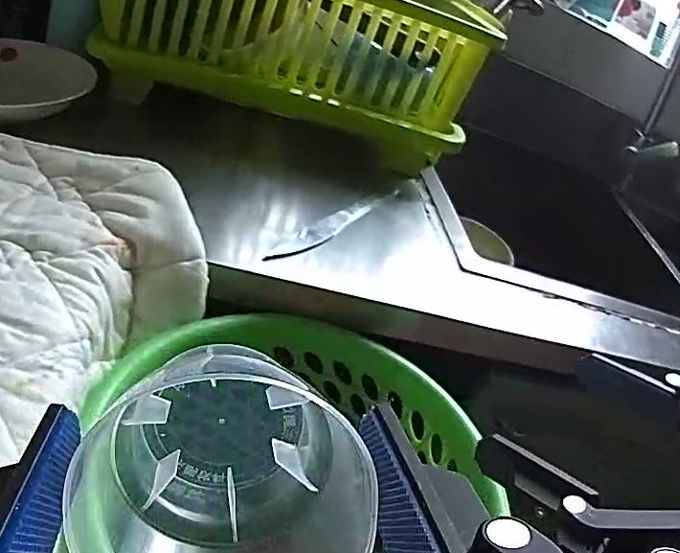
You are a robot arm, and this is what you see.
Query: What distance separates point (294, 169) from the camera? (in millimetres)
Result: 550 mm
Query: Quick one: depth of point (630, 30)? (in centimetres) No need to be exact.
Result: 87 cm
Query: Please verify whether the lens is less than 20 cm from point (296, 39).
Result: nope
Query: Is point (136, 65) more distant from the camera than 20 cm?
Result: yep
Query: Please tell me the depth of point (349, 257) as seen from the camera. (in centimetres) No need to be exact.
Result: 46 cm
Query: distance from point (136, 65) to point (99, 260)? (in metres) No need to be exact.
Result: 0.26 m
